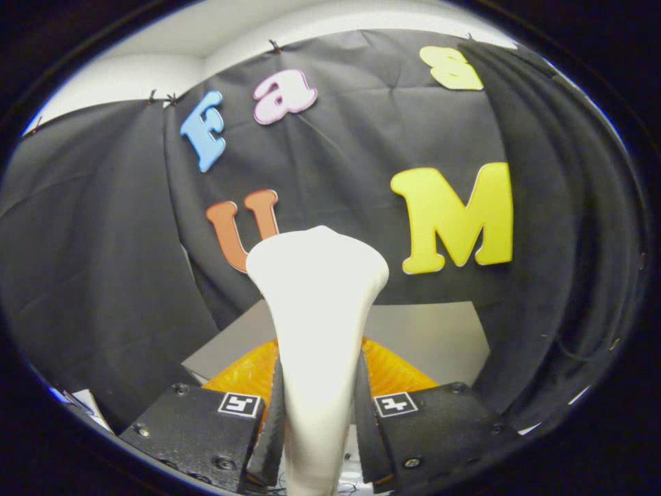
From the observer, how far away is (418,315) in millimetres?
372

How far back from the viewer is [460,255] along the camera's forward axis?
48.7 centimetres

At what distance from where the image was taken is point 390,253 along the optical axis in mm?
555

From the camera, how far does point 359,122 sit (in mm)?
472

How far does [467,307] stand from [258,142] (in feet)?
2.325

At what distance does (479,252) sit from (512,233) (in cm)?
11.2

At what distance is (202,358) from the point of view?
292mm

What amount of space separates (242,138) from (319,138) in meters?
0.249

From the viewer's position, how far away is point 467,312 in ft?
1.130

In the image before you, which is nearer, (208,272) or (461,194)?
(461,194)

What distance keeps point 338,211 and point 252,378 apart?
1.691 feet

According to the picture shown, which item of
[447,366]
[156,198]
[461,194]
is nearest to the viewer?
[447,366]

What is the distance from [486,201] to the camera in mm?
423

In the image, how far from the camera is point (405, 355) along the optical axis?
0.276m

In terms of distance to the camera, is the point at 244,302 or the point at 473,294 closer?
the point at 473,294

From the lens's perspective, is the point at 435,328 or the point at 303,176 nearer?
the point at 435,328

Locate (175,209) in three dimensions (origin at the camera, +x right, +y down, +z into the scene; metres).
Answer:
(-0.585, -0.169, 0.681)

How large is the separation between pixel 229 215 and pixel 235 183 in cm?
12.1

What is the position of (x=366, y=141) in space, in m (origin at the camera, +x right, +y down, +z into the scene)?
(0.091, -0.302, 0.486)

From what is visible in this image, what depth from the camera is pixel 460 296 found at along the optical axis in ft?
1.714

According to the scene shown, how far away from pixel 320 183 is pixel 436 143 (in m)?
0.324

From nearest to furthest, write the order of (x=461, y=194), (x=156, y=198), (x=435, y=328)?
(x=435, y=328), (x=461, y=194), (x=156, y=198)

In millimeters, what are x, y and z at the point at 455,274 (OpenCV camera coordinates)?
(328, 79, 512)
